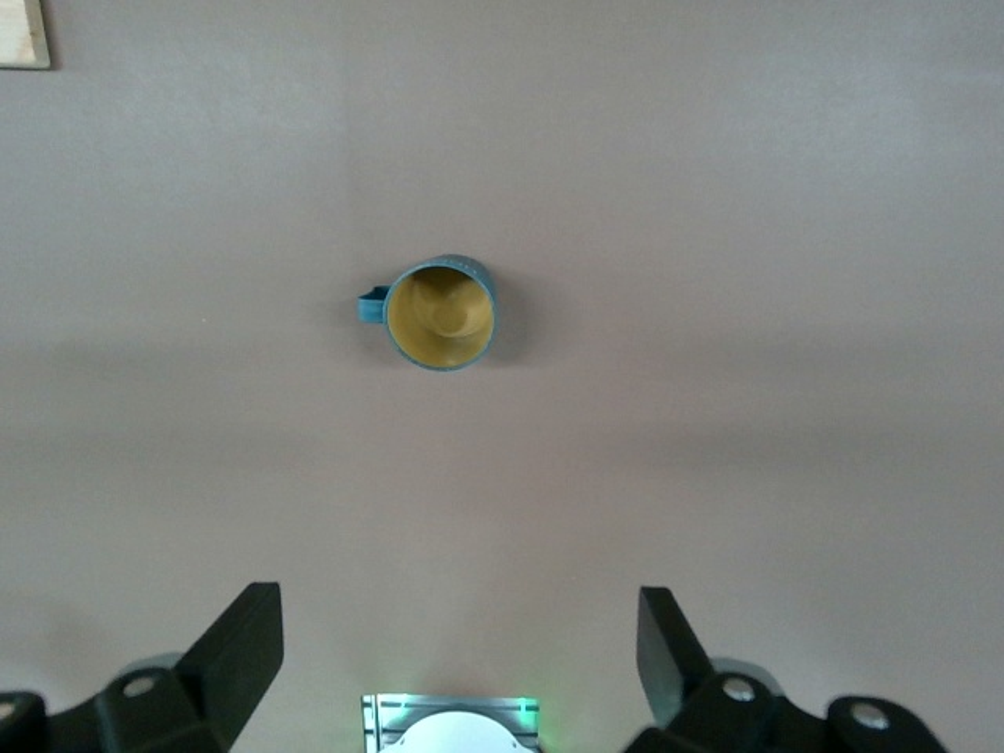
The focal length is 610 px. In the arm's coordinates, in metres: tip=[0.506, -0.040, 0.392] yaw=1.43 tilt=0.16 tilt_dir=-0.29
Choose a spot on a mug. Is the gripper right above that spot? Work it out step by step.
Mug: pixel (436, 309)
Going straight down, the gripper lands at: (499, 327)
Offset right in the picture ≈ -0.055 m
Offset up in the picture ≈ 0.016 m
Picture right, in the arm's axes = (cos(yaw), sin(yaw)) = (cos(1.43), sin(1.43)) = (0.140, 0.990)
Picture up, in the arm's axes = (-sin(yaw), cos(yaw)) = (-0.990, 0.140)
Move = offset right × picture right + offset up × picture up = -0.055 × (0.140, 0.990) + 0.016 × (-0.990, 0.140) = (-0.024, -0.052) m
New position = tip + move = (0.506, -0.040) + (-0.024, -0.052) = (0.482, -0.092) m
Distance to move = √((-0.024)² + (-0.052)²) = 0.057 m
Lined up (within 0.02 m)? 0.057 ≥ 0.02, so no
